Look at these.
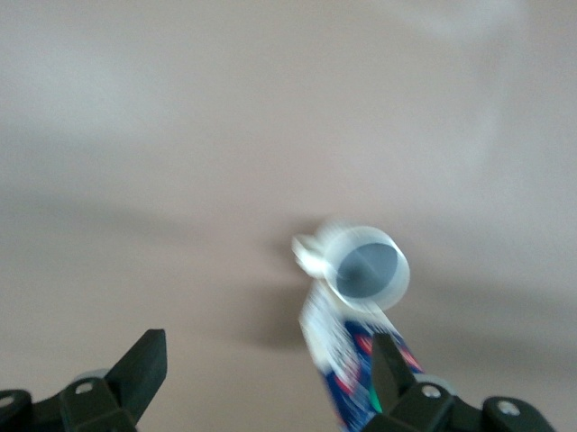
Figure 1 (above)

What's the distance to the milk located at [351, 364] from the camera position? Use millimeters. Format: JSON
{"answer_mm": 334}
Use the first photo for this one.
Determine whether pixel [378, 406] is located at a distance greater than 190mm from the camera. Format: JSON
{"answer": true}
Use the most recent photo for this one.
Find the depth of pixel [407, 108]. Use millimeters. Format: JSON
{"answer_mm": 434}
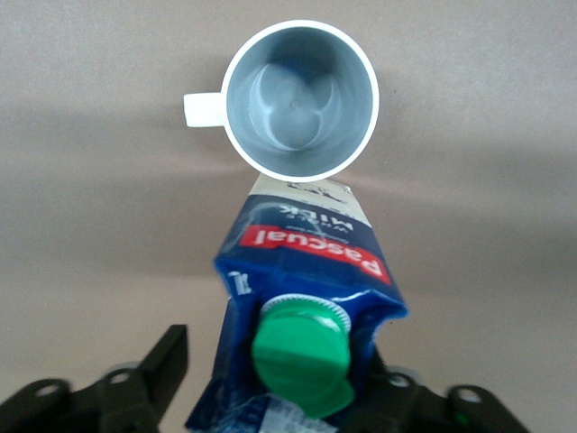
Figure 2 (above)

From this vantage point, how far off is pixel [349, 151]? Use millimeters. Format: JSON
{"answer_mm": 201}
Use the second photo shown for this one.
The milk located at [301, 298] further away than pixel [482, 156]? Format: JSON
{"answer": false}
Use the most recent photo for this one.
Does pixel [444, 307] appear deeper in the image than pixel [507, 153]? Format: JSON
{"answer": true}
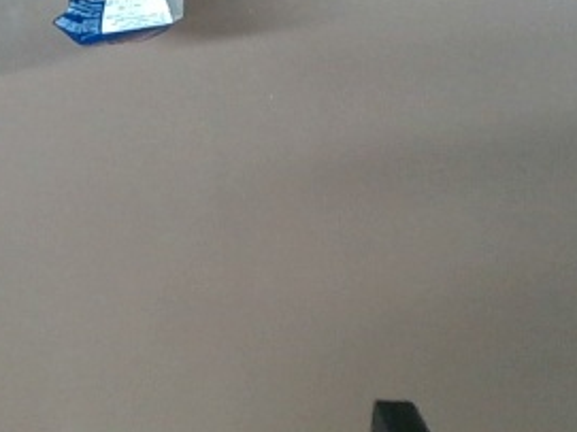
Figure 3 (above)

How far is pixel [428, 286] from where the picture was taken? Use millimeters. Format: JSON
{"answer_mm": 712}
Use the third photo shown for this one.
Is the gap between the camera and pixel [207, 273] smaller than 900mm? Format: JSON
{"answer": true}
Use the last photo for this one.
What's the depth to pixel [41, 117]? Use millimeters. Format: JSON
{"answer_mm": 630}
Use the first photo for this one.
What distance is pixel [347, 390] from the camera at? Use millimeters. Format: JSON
{"answer_mm": 323}
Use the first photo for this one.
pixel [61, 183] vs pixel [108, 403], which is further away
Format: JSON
{"answer": "pixel [61, 183]"}
